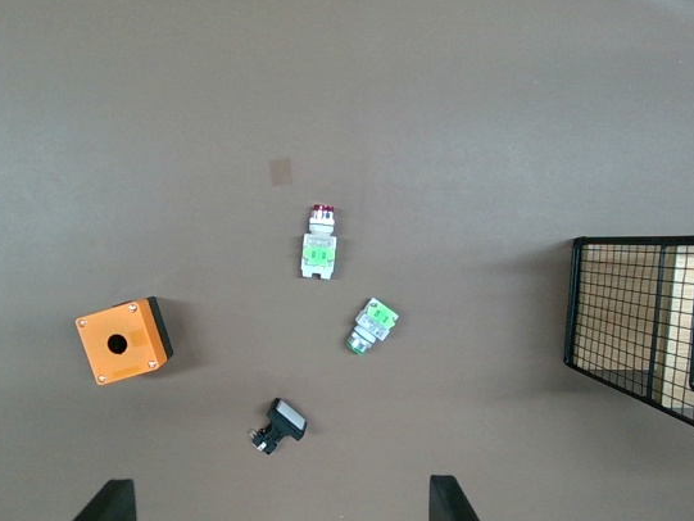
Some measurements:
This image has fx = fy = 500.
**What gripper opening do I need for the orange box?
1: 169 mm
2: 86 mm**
2

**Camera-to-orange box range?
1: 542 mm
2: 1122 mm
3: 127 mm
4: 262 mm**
1

